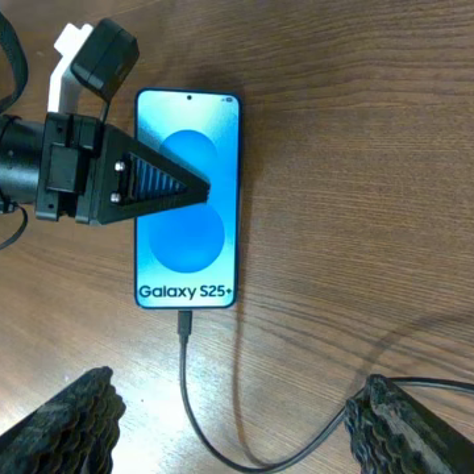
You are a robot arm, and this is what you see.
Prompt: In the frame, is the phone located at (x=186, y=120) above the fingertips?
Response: yes

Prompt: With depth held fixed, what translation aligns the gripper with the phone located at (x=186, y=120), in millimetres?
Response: left: 41, up: 18

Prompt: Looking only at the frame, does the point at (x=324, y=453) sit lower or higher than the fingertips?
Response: lower

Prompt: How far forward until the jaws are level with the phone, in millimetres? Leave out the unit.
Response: 245

